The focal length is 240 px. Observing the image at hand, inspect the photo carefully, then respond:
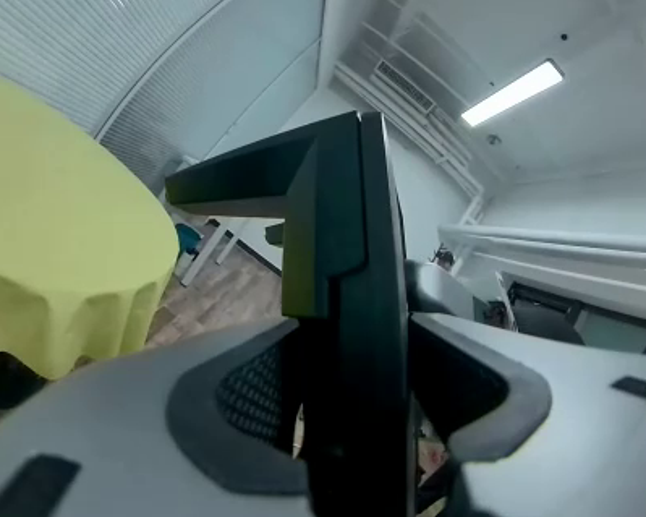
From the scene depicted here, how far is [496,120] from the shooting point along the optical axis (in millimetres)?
2107

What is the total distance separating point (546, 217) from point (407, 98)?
7.142ft

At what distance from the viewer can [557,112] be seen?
1.418m

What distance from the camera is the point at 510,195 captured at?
8.751 ft

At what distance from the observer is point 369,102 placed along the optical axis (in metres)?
2.708

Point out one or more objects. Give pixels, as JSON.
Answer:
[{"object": "telephone", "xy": [350, 337]}]

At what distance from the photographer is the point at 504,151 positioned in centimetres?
245.0

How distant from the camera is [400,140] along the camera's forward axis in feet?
9.942

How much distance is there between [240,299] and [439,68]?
3262mm

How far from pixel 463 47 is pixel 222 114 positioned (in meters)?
2.397

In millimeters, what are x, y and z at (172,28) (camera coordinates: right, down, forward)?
(-697, -912, 679)

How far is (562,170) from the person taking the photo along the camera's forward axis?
76.86 inches

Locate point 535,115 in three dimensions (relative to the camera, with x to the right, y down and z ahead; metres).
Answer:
(2.187, -1.373, 1.653)

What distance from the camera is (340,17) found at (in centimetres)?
151.6

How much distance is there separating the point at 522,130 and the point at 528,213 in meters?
1.004

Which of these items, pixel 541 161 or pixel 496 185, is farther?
pixel 496 185

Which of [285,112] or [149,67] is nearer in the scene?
[149,67]

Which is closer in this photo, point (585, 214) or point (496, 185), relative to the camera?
point (585, 214)
